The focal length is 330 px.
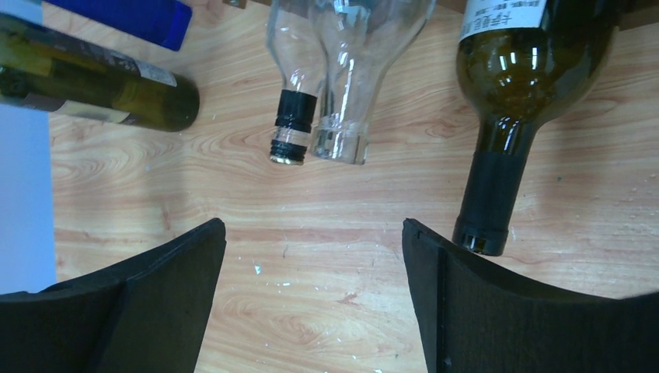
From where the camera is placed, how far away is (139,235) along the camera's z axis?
19.24 inches

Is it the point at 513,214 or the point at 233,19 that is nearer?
the point at 513,214

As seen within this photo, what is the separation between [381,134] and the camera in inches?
12.24

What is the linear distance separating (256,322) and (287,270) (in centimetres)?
7.9

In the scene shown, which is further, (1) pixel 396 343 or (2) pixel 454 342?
(1) pixel 396 343

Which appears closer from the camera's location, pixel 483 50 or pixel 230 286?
pixel 483 50

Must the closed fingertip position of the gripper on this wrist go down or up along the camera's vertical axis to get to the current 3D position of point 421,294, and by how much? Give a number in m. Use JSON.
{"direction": "down", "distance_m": 0.020}

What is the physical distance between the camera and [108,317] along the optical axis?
7.0 centimetres

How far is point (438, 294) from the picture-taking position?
101 millimetres

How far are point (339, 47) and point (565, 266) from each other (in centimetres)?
22.9

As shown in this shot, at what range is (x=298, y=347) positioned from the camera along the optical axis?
35.8cm

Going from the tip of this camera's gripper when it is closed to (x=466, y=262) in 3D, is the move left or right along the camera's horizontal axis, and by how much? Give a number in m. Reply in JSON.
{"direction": "right", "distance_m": 0.045}

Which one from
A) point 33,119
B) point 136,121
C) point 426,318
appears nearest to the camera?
point 426,318

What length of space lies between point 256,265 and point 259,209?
65 millimetres

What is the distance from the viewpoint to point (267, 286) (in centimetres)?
37.7

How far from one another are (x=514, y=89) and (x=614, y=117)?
0.394 feet

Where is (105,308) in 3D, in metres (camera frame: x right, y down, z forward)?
(-0.046, 0.026, 0.069)

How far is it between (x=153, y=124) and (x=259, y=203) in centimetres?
15.4

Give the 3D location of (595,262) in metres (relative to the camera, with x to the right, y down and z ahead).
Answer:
(0.193, 0.056, 0.237)

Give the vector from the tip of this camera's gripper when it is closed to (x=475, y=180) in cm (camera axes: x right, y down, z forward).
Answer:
(9.2, -2.2, 4.2)

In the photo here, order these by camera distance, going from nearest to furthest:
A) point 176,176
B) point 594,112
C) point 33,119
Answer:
1. point 594,112
2. point 176,176
3. point 33,119

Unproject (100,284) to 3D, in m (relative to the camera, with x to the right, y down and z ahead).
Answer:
(-0.053, 0.023, 0.077)

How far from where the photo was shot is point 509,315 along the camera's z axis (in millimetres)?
62

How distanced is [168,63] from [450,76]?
370 mm

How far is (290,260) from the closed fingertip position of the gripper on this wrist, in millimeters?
224

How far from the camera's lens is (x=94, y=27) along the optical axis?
21.10 inches

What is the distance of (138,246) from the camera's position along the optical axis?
0.492 meters
